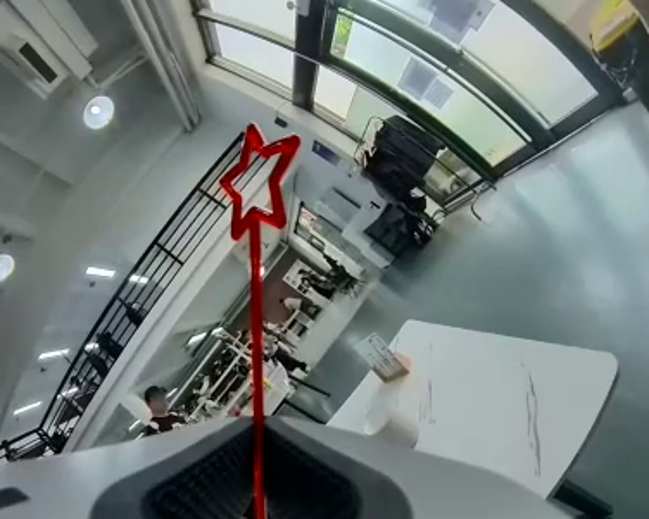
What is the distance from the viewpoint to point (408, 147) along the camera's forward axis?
2.768 meters

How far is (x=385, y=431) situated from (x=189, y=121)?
5.908 m

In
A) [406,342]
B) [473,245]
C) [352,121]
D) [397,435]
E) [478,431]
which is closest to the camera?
[478,431]

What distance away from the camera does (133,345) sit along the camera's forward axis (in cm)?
355.6

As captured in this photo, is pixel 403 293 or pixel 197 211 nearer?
pixel 403 293

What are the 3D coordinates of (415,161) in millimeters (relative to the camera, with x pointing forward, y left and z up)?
(2796, -987, 1053)

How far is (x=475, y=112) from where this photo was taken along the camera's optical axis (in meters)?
2.400

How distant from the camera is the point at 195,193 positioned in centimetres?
451.7

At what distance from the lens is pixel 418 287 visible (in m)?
3.086

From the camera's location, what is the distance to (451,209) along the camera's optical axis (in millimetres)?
3613

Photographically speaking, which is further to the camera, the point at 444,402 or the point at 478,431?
the point at 444,402

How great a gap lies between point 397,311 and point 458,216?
57.48 inches

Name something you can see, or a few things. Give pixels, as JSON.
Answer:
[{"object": "thin red star-tipped stick", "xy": [256, 361]}]

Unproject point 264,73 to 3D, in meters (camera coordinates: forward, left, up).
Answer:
(3.647, 0.791, 2.953)

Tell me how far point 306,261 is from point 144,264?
4094mm

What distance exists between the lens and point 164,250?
413.5 cm

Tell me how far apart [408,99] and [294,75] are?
1.569 m

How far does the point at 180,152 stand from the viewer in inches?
181.97
